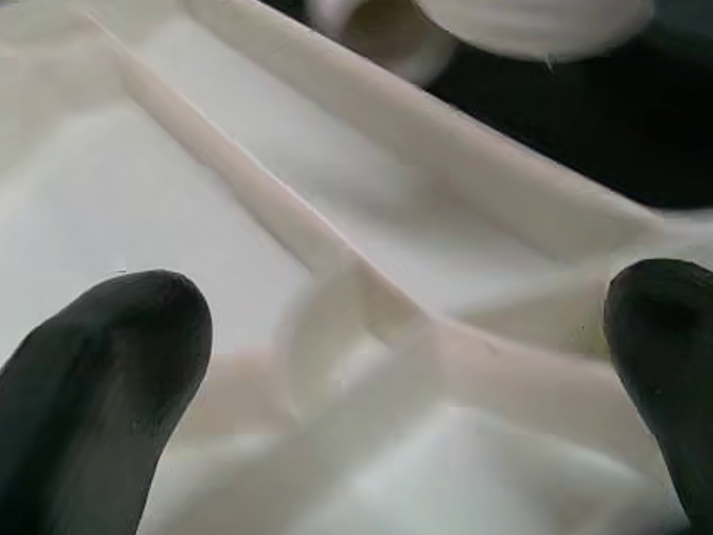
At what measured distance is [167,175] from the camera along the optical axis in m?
0.198

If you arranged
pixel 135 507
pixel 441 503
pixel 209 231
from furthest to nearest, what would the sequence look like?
pixel 209 231
pixel 441 503
pixel 135 507

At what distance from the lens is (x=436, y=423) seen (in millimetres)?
136

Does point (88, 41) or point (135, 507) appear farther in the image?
point (88, 41)

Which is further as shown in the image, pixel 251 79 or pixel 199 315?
pixel 251 79

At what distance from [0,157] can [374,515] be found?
161 millimetres

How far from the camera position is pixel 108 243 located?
0.607 ft

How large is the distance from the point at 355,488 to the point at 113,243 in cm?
9.9

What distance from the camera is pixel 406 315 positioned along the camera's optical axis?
143 mm

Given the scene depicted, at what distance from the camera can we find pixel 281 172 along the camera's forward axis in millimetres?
187

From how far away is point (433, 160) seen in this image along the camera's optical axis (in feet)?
0.582

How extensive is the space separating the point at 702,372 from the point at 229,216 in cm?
13.0

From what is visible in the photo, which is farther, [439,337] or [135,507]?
[439,337]

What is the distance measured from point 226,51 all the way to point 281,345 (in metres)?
0.127

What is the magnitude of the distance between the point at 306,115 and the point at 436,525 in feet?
0.415

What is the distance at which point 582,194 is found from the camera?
14.3 cm

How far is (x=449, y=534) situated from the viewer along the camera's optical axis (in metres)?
0.122

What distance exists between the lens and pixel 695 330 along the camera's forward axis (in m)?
0.081

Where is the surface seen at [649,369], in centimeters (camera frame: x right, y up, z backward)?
(3.8, -1.3, -9.0)

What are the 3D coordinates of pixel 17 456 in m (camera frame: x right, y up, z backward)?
(-0.030, -0.017, -0.060)

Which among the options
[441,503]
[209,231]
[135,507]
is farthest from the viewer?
[209,231]

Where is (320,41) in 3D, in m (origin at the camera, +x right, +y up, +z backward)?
(-0.011, 0.067, -0.200)

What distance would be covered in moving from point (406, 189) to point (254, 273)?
0.045m
